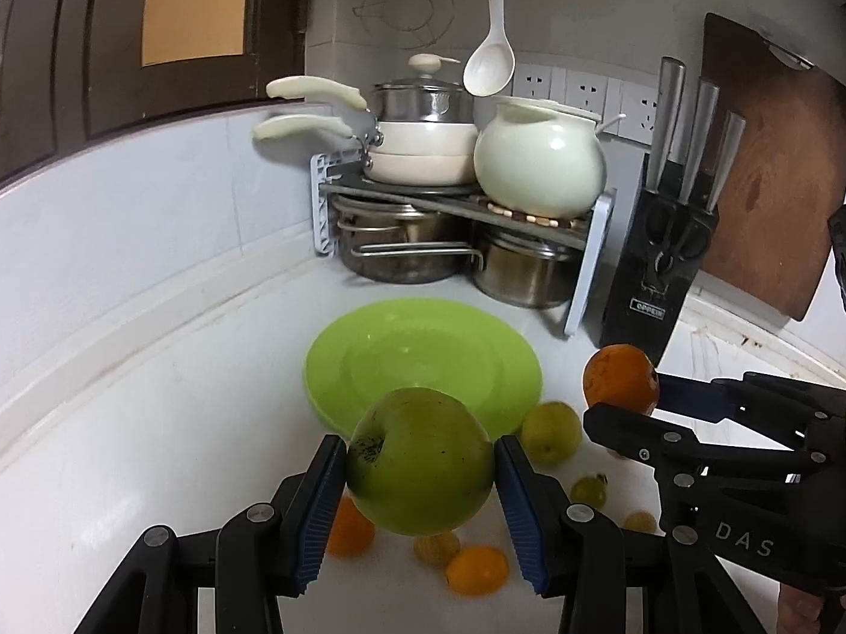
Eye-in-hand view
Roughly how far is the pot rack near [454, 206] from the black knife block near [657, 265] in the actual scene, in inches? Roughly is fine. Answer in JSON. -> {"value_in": 9}
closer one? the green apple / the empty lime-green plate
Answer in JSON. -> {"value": "green apple"}
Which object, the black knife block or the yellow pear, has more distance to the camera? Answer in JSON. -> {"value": "black knife block"}
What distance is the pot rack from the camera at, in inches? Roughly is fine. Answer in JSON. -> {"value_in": 16}
